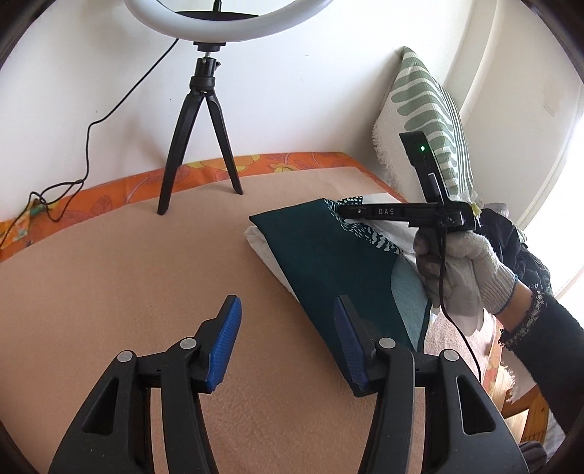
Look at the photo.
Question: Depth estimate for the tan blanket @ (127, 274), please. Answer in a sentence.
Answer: Its depth is about 19.2cm.

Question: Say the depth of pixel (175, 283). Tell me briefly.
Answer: 20.5cm from the camera.

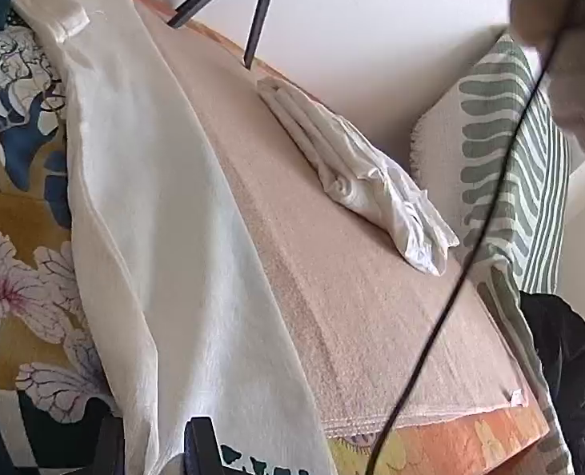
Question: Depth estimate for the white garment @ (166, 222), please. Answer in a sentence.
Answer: Its depth is about 20.9cm.

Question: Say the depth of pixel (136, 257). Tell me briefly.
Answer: 18.0cm from the camera.

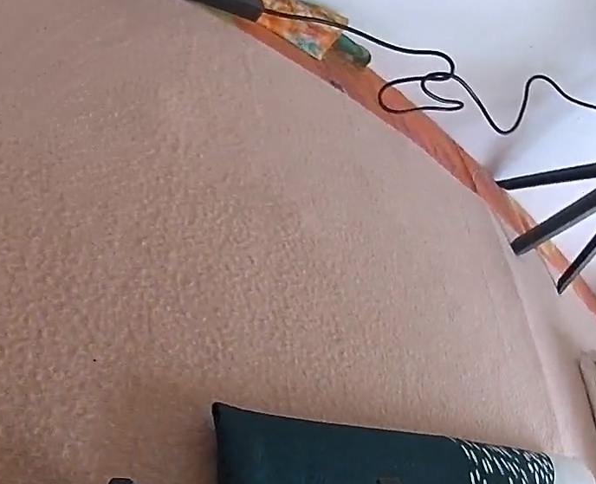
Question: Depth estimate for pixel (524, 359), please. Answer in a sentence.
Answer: Its depth is about 35.0cm.

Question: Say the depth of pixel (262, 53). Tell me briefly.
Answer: 31.4cm from the camera.

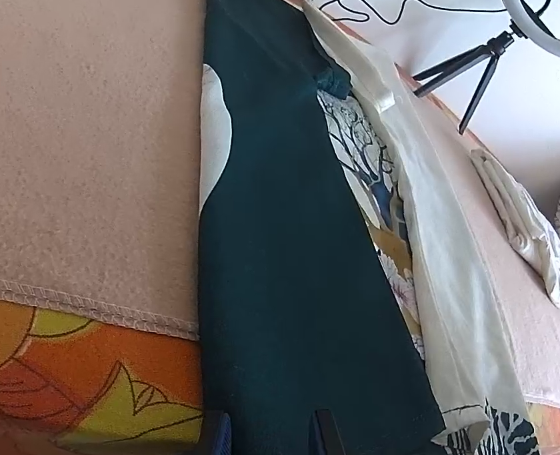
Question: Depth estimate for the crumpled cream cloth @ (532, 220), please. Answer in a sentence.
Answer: Its depth is about 47.2cm.

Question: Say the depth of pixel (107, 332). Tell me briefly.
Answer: 12.4cm from the camera.

